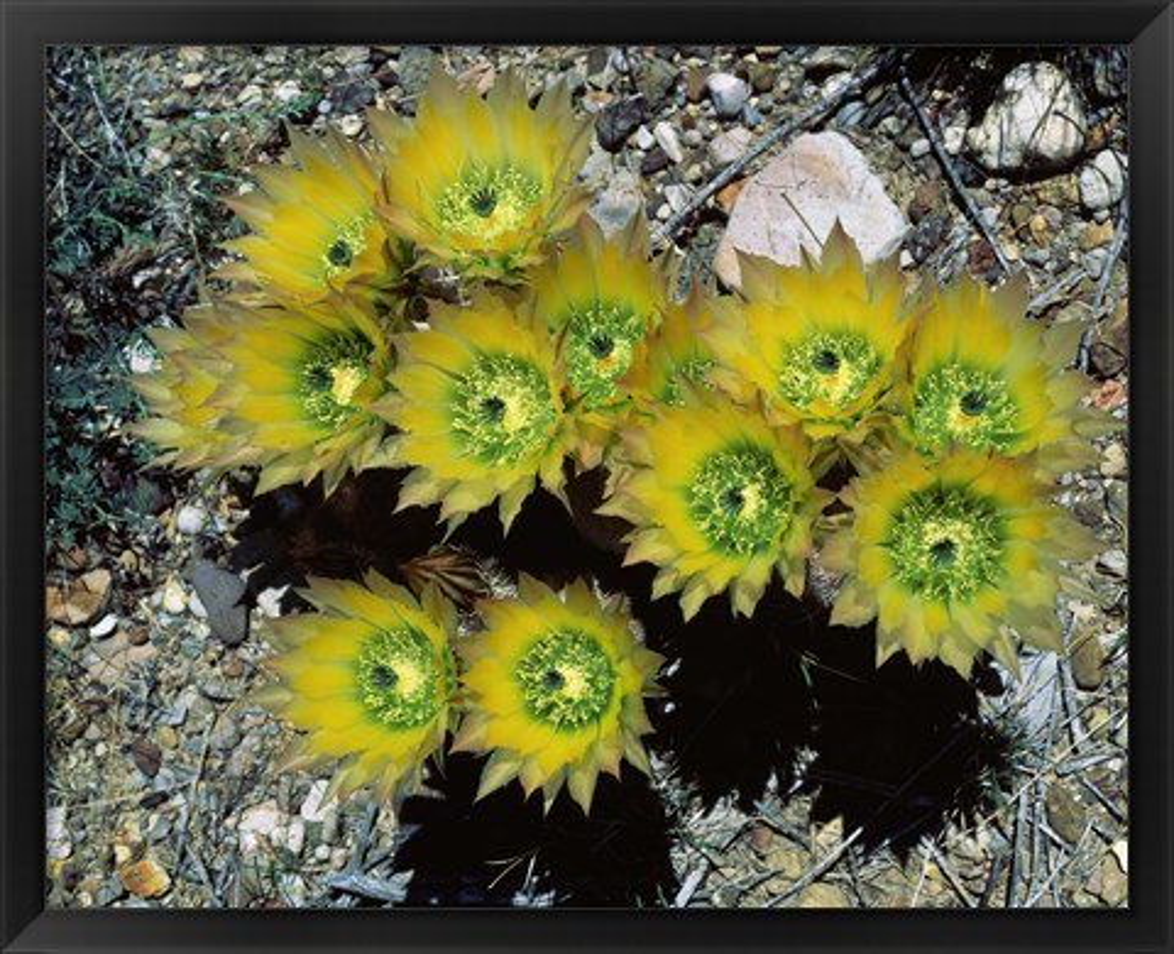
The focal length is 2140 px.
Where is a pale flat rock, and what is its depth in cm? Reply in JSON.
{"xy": [810, 206], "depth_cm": 85.8}
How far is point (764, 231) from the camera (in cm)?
85.7
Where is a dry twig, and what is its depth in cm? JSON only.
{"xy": [774, 140], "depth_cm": 87.3}
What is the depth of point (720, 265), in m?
0.861
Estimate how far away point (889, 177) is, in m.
0.871
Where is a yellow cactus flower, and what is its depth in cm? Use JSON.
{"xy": [955, 558], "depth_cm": 74.2}
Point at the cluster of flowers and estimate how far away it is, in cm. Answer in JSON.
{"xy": [607, 402], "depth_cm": 77.2}
